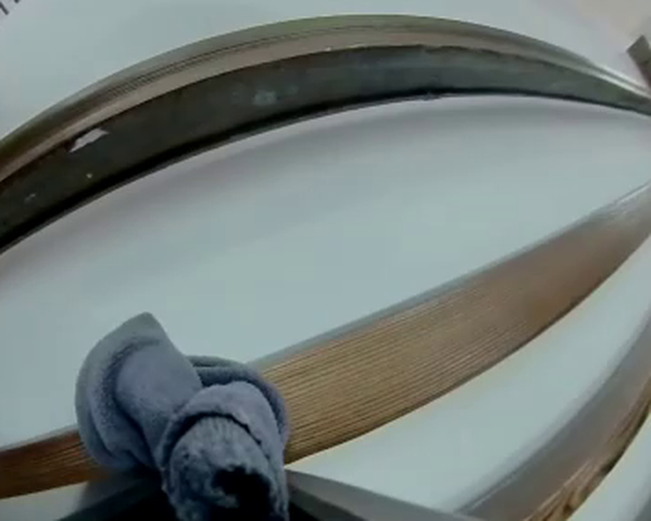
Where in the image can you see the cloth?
[184, 415]

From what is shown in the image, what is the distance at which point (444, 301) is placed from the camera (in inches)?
5.68

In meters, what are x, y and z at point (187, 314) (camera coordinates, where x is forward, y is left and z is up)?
(0.181, 0.098, -0.037)

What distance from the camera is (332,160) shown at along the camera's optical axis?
0.810 ft

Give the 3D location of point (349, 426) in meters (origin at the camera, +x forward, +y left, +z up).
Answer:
(0.120, -0.016, -0.076)

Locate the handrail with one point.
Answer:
(466, 329)

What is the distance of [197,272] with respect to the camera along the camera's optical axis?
191 millimetres

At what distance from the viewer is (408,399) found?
13.0 centimetres

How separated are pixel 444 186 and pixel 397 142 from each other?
0.189ft

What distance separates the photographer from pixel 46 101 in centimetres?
19.9

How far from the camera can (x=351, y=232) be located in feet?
0.759

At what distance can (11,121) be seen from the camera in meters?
0.185

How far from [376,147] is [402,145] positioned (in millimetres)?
27

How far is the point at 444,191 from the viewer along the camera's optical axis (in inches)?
10.61
